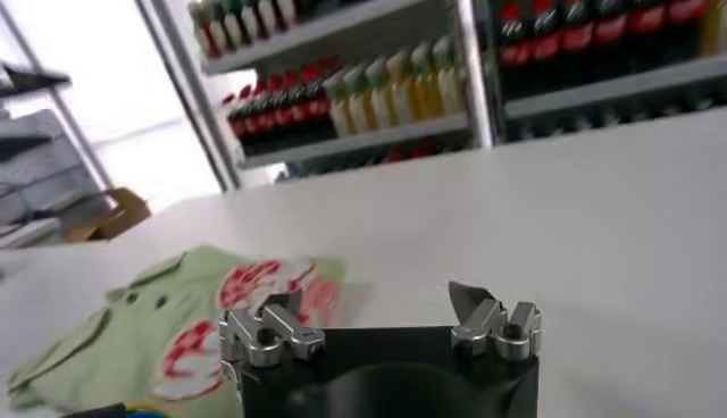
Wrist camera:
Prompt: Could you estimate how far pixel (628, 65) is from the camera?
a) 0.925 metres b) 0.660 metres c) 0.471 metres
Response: a)

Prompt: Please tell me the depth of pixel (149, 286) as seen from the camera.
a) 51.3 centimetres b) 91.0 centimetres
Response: a)

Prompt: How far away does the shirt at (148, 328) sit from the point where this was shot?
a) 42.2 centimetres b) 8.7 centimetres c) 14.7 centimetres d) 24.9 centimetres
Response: a)

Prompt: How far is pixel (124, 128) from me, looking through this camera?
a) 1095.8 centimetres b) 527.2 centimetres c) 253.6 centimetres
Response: c)

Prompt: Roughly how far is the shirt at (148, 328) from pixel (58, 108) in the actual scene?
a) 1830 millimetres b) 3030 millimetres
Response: b)

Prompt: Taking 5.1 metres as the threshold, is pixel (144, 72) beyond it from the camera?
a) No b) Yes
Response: a)

